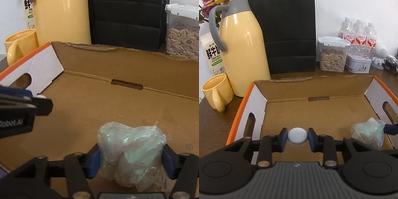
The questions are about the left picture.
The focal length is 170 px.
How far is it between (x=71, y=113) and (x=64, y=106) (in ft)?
0.071

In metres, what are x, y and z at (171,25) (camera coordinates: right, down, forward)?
(0.158, -0.174, 0.339)

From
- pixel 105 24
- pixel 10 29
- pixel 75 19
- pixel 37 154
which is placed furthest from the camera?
pixel 10 29

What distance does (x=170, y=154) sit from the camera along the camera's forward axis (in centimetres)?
9.6

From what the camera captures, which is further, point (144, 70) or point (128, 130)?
point (144, 70)

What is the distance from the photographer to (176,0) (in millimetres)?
392

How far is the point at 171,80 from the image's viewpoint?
0.249 m

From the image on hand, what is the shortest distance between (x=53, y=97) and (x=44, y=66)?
0.065m

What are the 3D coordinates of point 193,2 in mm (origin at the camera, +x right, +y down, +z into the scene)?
(252, -285, 369)

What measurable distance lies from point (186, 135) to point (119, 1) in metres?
0.356

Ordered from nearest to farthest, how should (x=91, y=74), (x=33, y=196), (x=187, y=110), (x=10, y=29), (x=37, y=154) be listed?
(x=33, y=196) → (x=37, y=154) → (x=187, y=110) → (x=91, y=74) → (x=10, y=29)

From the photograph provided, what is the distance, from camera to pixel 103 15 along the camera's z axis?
1.392 feet

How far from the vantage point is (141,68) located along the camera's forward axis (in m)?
0.264

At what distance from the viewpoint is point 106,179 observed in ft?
0.525

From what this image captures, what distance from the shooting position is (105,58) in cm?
28.5

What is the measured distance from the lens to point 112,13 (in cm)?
40.7

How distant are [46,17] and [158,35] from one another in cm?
26.7

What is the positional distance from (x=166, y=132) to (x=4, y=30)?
41.08 inches

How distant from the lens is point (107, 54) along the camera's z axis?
278 mm

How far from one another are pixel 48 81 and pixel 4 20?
79.3cm

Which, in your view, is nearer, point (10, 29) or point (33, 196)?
point (33, 196)

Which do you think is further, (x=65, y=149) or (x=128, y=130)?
(x=65, y=149)

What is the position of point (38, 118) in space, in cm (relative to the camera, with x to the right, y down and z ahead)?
(-9.8, 2.9, 25.6)
